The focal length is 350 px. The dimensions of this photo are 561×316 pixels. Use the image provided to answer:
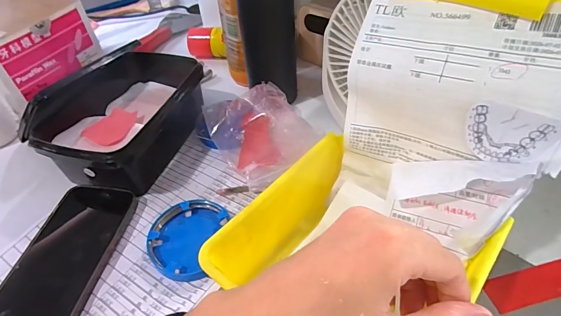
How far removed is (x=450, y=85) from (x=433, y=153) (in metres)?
0.062

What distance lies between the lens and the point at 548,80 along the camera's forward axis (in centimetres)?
20.9

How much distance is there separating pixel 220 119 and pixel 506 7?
0.281 meters

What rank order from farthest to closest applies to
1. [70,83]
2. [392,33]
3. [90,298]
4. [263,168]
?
[70,83], [263,168], [90,298], [392,33]

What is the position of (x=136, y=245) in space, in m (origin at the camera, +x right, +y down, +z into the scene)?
(-0.138, 0.083, 0.327)

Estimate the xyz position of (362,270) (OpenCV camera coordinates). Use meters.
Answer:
(0.036, 0.049, 0.153)

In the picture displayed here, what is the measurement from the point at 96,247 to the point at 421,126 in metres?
0.294

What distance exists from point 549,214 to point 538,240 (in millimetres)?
38

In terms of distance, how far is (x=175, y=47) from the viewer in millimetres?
623

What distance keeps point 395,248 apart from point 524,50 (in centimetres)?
15.4

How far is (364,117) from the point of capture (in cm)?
28.5

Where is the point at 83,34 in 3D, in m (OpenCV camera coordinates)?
(-0.296, -0.185, 0.514)

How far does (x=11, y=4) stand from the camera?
0.479 meters

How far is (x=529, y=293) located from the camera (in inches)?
10.98

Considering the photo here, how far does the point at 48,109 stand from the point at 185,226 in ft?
0.674

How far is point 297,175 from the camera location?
0.970ft

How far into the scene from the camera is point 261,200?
27.1cm

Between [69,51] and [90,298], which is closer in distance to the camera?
[90,298]

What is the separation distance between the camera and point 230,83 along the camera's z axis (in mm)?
528

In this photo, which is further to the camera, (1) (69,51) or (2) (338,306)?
(1) (69,51)

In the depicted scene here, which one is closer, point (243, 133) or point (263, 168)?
point (263, 168)

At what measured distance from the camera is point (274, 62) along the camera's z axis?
432 mm

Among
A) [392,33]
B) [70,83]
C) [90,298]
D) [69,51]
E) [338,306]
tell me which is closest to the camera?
[338,306]
